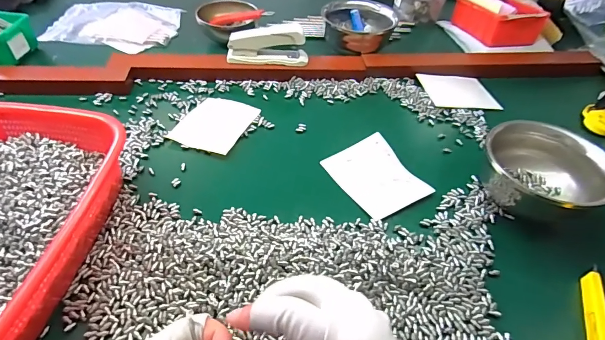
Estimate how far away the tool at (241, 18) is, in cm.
62.3
